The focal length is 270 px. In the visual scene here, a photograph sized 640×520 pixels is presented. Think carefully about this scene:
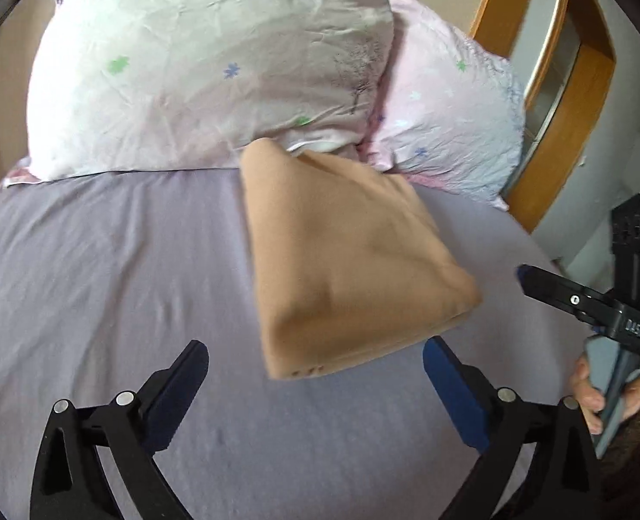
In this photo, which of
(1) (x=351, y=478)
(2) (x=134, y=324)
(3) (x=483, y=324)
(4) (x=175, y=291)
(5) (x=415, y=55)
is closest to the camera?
(1) (x=351, y=478)

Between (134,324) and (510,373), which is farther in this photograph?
(510,373)

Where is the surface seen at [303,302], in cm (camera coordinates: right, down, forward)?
(-1.0, 2.5, 15.6)

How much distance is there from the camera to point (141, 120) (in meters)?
0.21

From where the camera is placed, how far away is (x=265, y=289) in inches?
6.13

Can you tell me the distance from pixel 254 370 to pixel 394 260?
0.13 m

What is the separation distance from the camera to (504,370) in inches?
8.27

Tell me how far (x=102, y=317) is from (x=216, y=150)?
0.748ft

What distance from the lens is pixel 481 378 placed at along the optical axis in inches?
2.84

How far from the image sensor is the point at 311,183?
22.0 cm

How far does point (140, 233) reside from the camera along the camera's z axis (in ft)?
0.67

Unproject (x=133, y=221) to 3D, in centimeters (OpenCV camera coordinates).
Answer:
(-18.0, -3.8, 21.1)

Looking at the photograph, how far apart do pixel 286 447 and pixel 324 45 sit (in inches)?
15.90

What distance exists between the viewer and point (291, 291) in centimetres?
15.5

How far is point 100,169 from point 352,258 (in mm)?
315

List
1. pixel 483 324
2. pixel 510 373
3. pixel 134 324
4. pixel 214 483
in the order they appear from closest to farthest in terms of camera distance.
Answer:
pixel 214 483, pixel 134 324, pixel 510 373, pixel 483 324

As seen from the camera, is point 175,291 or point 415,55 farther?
point 415,55

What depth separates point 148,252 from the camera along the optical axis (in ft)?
0.63

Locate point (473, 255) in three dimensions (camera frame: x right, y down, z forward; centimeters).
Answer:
(23.2, -0.8, 35.7)

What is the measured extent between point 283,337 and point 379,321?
66 mm

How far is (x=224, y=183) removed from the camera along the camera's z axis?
0.30 meters

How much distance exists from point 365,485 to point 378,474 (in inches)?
0.42
